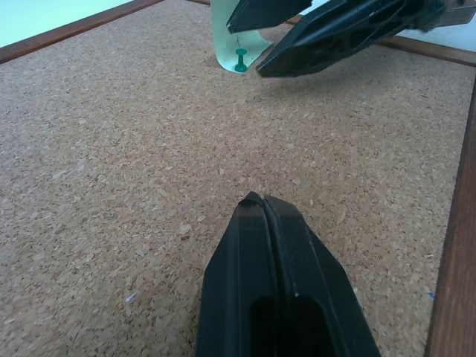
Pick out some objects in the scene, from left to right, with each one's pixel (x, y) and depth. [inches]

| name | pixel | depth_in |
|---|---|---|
| cork board | [128, 153] | 5.1 |
| light green paper | [225, 44] | 7.1 |
| green push pin | [240, 67] | 7.1 |

